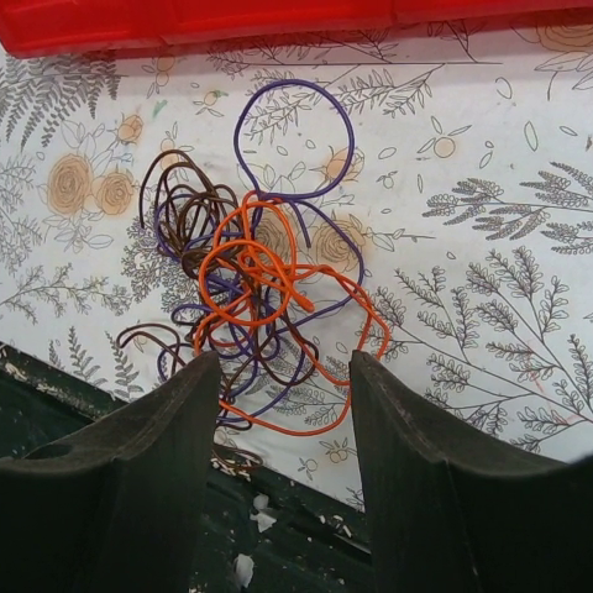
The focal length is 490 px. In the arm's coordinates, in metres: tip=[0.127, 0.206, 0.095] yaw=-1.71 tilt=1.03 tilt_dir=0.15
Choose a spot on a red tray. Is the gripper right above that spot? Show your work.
Red tray: at (33, 27)
Spot straight below the gripper: (363, 358)
Error right in the picture ≈ -0.179 m
Error up in the picture ≈ 0.188 m
Picture right, in the arm's axes = (cos(yaw), sin(yaw)) = (cos(-1.71), sin(-1.71)) = (-0.139, -0.990)
Picture up, in the arm's axes = (-sin(yaw), cos(yaw)) = (0.990, -0.139)
Move = error right × picture right + error up × picture up = -0.179 × (-0.139, -0.990) + 0.188 × (0.990, -0.139) = (0.211, 0.151) m
Target = tip + move = (0.127, 0.206) + (0.211, 0.151) = (0.338, 0.357) m
Distance to move = √(0.211² + 0.151²) = 0.259 m
Lined up (within 0.02 m)? 0.259 ≥ 0.02, so no
